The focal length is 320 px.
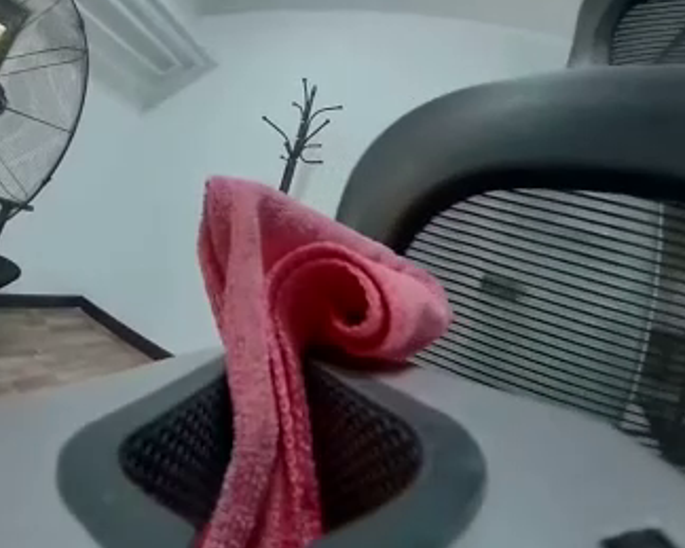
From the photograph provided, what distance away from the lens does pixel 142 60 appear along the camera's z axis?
5.635 ft

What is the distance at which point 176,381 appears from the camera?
0.08 metres

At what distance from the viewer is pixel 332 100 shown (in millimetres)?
1640

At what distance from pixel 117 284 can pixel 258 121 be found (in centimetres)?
147.2

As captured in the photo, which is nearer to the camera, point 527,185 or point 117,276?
point 527,185

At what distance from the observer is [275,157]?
1.67 meters

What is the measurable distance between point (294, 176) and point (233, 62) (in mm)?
1054

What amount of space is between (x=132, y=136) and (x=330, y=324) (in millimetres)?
2598

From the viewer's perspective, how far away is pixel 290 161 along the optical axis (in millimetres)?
1466

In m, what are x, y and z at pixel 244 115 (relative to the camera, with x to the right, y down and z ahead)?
(-0.594, -0.972, 1.735)

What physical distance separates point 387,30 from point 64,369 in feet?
8.76

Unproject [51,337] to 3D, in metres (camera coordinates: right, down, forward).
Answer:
(-1.627, 0.471, 1.419)

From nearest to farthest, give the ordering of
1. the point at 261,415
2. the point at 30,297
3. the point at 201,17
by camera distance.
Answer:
the point at 261,415, the point at 30,297, the point at 201,17

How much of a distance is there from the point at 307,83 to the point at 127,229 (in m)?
1.56

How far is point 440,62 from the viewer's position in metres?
1.56

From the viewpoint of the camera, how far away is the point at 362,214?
138 millimetres

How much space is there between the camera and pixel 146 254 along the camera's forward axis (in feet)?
6.00

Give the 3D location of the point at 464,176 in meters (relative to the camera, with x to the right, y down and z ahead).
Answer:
(0.044, -0.033, 0.110)

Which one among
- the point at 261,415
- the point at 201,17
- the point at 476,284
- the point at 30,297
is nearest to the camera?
the point at 261,415

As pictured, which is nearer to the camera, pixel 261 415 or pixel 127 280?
pixel 261 415

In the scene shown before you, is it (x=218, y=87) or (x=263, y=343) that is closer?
(x=263, y=343)

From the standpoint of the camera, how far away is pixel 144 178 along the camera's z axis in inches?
72.98

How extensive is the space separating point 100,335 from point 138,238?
0.70 meters
